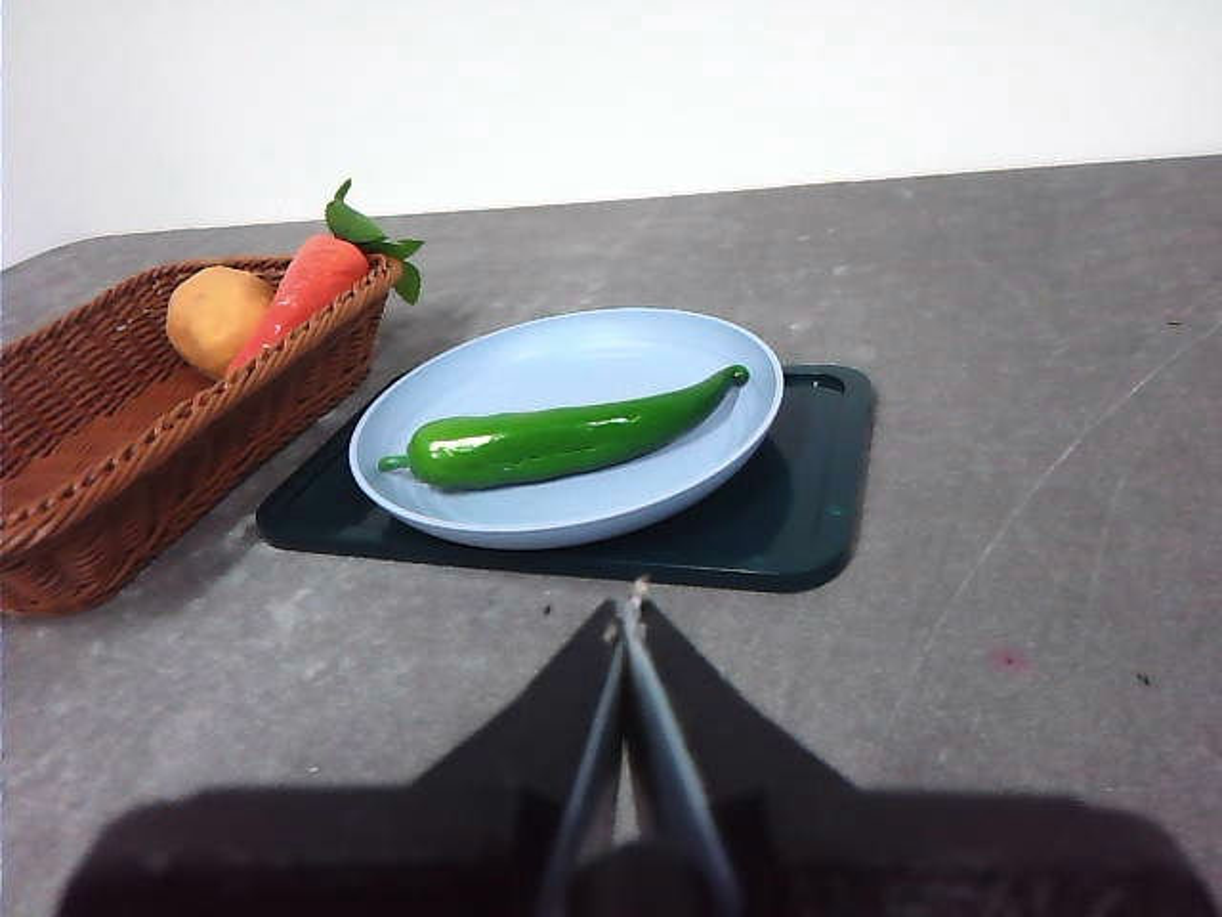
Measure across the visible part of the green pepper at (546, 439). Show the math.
True size ≈ 15.3 cm
Endpoints: (383, 470), (715, 408)
Size in the image = √((715 - 383)² + (470 - 408)²) = 338 px
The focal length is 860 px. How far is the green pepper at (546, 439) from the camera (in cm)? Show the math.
Depth = focal length × true size / size in the image = 860 × 15.3 / 338 = 38.9 cm
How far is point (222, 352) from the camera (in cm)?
47.2
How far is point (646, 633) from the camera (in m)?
0.114
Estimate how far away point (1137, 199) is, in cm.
57.3
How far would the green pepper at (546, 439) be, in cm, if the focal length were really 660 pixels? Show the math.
Depth = focal length × true size / size in the image = 660 × 15.3 / 338 = 29.9 cm
